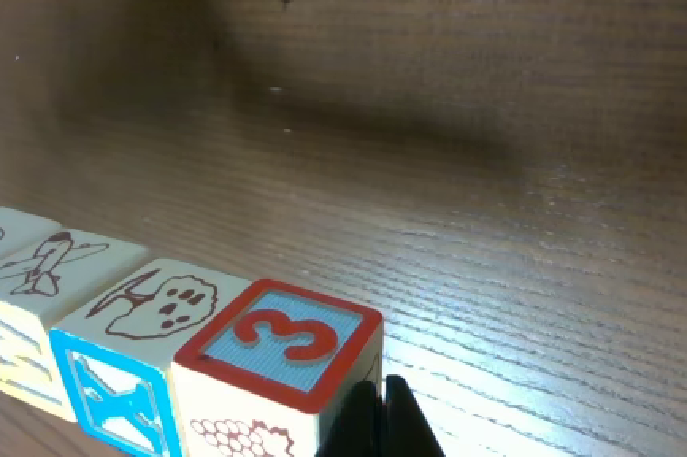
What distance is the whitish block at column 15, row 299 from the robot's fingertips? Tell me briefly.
8.0 cm in a straight line.
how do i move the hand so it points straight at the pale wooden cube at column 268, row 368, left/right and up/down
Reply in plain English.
1.7 cm to the left and 1.1 cm up to line up with the pale wooden cube at column 268, row 368.
